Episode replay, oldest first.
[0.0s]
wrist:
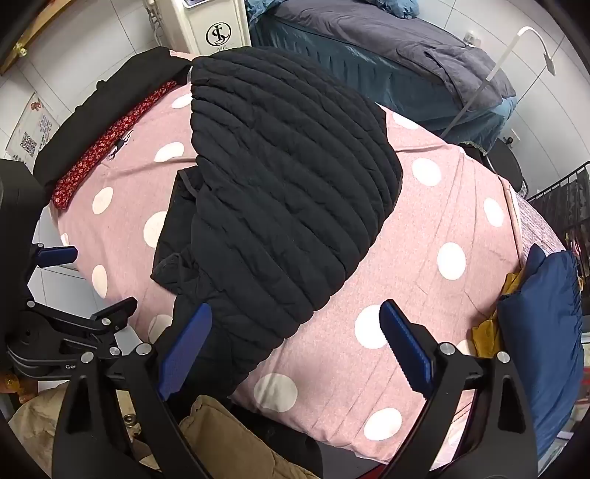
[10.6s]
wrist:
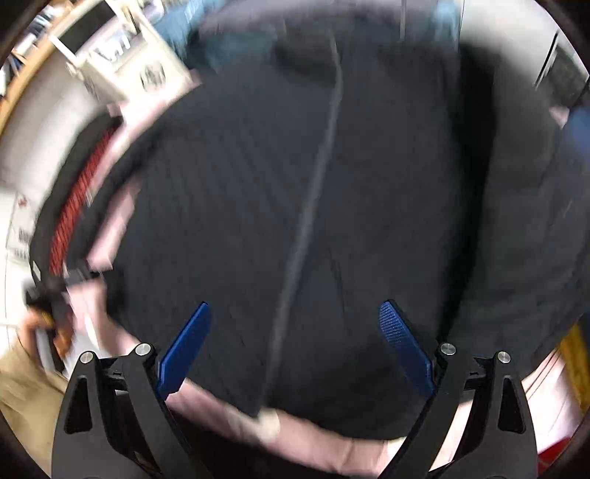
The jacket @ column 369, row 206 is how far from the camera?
about 225 mm
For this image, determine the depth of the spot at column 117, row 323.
about 240 mm
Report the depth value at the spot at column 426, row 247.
about 202 mm
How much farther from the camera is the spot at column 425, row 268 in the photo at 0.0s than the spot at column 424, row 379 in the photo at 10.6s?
286 mm
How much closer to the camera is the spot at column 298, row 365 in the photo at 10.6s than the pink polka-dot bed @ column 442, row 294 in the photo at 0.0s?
133 mm
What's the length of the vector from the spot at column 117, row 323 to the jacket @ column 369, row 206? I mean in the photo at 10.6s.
about 369 mm
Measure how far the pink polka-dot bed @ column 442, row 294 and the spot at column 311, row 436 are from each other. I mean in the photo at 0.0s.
about 335 mm
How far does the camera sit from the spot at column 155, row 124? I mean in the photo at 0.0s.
about 423 mm
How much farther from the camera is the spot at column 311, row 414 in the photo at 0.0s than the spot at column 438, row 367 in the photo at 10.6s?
225 mm
